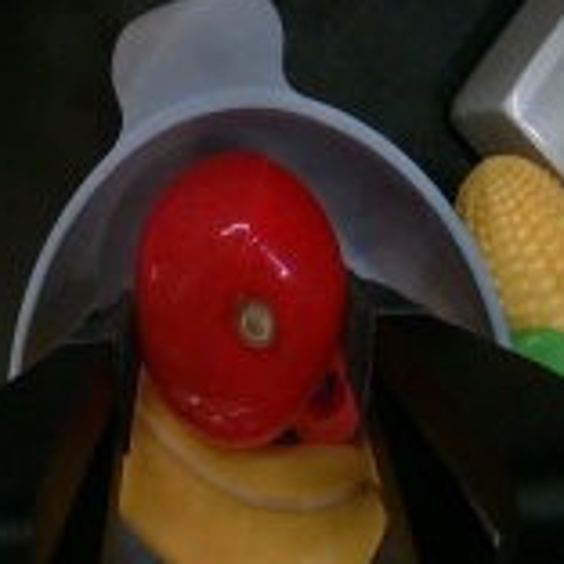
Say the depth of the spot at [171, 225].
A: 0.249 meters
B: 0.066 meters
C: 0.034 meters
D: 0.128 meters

D

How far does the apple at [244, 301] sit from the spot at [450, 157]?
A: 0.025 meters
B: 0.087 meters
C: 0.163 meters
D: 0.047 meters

B

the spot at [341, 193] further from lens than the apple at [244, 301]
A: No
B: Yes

B

